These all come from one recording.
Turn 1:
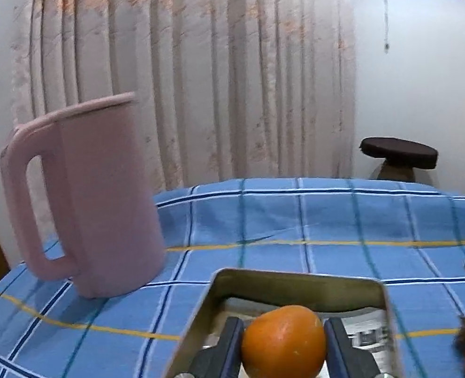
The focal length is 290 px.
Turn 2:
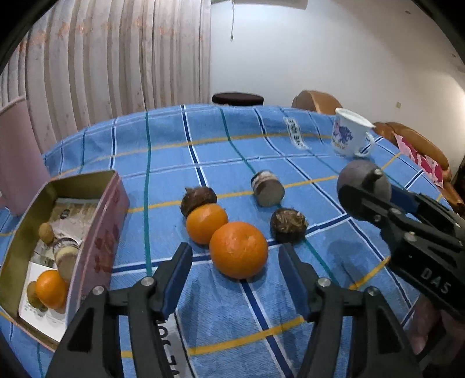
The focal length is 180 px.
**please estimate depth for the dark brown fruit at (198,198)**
The camera is separated from the dark brown fruit at (198,198) by 170 mm.

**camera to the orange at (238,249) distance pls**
Seen from the camera, the orange at (238,249) lies at a depth of 126 mm.

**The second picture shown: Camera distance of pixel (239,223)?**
Pixel (239,223) is at a depth of 143 mm.

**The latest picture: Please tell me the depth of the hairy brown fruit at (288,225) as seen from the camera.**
Seen from the camera, the hairy brown fruit at (288,225) lies at a depth of 166 mm.

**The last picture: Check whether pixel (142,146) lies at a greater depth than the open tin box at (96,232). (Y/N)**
Y

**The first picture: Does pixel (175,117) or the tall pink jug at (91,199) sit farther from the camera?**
Between pixel (175,117) and the tall pink jug at (91,199), the object deeper in the scene is pixel (175,117).

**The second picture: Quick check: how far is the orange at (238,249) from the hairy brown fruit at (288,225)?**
Measured point to point, the orange at (238,249) and the hairy brown fruit at (288,225) are 64 mm apart.

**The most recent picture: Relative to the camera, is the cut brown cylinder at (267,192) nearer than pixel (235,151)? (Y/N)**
Y

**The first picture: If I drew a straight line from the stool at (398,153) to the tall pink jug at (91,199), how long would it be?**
distance from the stool at (398,153) to the tall pink jug at (91,199) is roughly 2032 mm

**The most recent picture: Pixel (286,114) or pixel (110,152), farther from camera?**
Between pixel (286,114) and pixel (110,152), the one lying at greater depth is pixel (286,114).

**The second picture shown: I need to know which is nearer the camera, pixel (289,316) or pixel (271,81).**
Looking at pixel (289,316) and pixel (271,81), the camera sits closer to pixel (289,316).

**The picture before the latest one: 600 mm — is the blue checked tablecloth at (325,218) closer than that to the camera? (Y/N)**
Y

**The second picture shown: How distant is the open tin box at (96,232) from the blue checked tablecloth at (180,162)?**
distance from the blue checked tablecloth at (180,162) to the open tin box at (96,232) is roughly 182 mm

